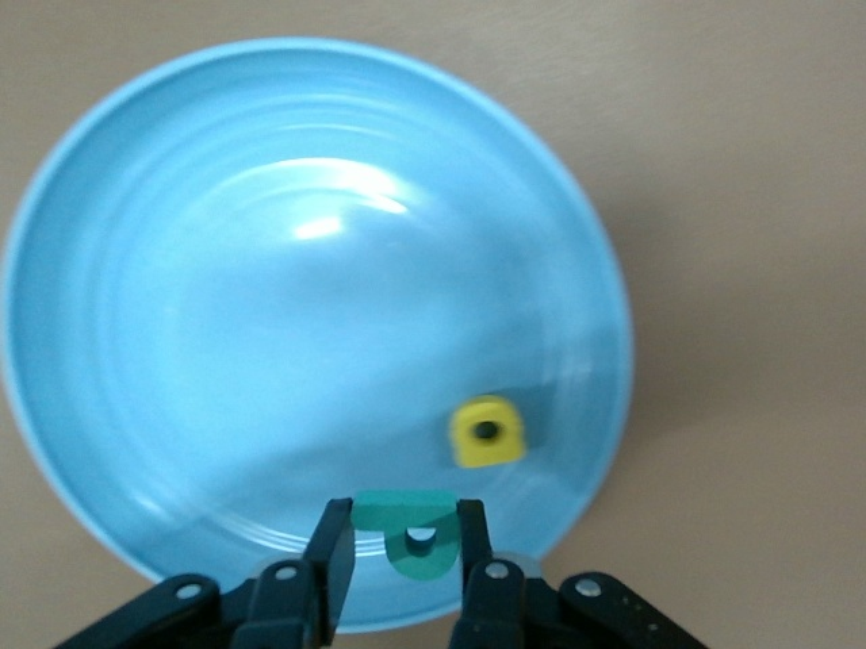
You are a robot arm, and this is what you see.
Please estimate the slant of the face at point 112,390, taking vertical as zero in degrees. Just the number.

70

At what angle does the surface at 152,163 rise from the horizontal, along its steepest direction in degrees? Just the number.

24

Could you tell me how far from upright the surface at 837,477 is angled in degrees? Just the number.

90

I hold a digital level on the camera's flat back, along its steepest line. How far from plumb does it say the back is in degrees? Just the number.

76

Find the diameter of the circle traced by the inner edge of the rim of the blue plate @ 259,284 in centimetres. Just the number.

19.0

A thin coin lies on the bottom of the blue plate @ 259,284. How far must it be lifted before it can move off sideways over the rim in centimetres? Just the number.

1.9

